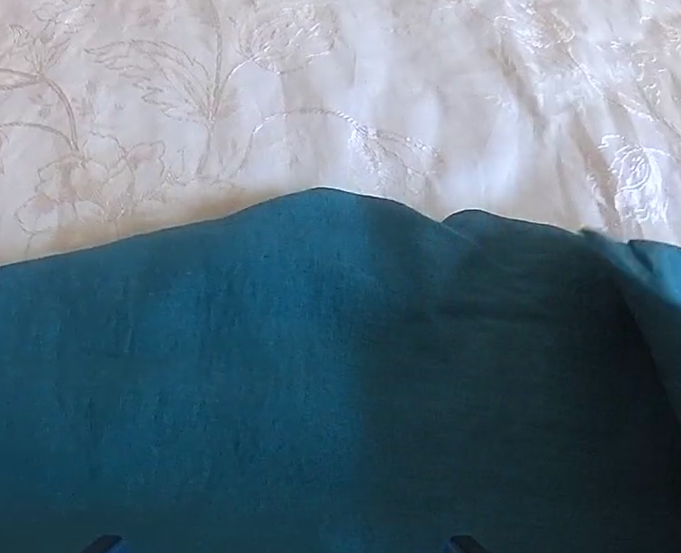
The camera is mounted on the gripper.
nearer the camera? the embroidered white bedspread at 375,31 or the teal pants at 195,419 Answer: the teal pants
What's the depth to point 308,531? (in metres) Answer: about 0.226 metres
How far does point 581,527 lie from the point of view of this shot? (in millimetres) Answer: about 239 millimetres
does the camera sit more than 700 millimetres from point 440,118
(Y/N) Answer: N
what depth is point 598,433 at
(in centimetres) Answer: about 25.3 centimetres
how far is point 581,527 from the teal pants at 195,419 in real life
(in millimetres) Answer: about 153 millimetres
